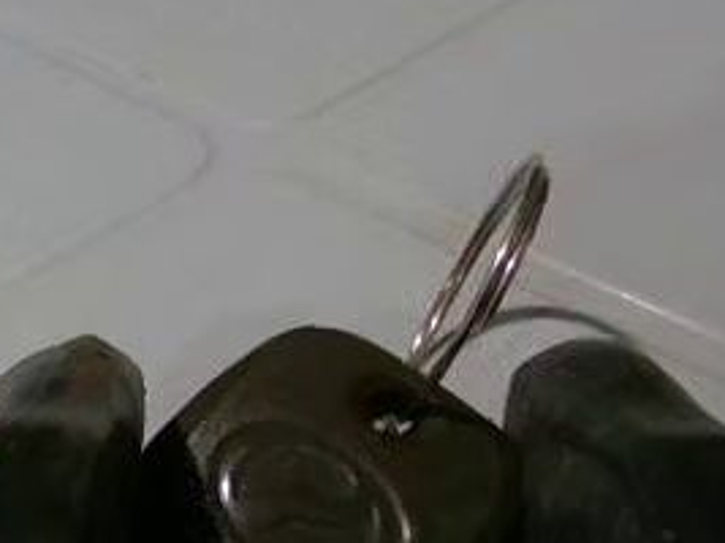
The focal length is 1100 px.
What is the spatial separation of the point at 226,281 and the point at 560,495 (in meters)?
0.055

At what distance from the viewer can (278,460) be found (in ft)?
0.328

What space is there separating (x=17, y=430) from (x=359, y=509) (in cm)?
3.1

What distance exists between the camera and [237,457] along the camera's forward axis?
0.326ft

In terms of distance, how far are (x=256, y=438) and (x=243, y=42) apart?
0.092 metres

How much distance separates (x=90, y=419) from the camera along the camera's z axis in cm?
8.5

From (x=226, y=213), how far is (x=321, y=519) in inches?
2.34

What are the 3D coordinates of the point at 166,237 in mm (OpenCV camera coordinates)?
(-26, -4, 142)

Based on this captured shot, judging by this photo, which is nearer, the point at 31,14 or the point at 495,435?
the point at 495,435

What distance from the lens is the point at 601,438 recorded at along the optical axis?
8.8 centimetres

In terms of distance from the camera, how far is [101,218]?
147mm

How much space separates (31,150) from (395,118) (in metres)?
0.055

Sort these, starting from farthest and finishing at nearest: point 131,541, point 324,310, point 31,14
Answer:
1. point 31,14
2. point 324,310
3. point 131,541

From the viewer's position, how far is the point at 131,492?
0.091m

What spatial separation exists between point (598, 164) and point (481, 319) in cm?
3.1

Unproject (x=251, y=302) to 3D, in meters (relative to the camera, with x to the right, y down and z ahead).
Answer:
(-0.013, 0.004, 0.129)

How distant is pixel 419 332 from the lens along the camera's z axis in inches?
4.79

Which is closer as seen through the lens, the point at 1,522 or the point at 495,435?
the point at 1,522

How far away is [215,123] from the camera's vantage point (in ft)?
0.528

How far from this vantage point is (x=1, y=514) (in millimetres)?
69

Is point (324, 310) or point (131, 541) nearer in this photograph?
point (131, 541)

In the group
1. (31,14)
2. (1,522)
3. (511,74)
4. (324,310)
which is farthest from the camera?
(31,14)

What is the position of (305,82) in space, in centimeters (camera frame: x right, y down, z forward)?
(-0.9, -2.8, 16.5)
